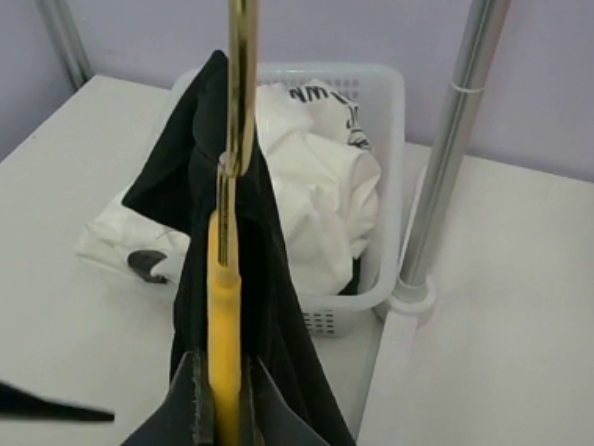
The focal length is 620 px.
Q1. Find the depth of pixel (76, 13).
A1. 35.4 inches.

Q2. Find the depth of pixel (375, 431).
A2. 19.9 inches.

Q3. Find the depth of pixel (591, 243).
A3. 26.2 inches.

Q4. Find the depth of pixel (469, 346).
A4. 23.1 inches.

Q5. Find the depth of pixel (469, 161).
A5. 30.2 inches.

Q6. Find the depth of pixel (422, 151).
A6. 30.8 inches.

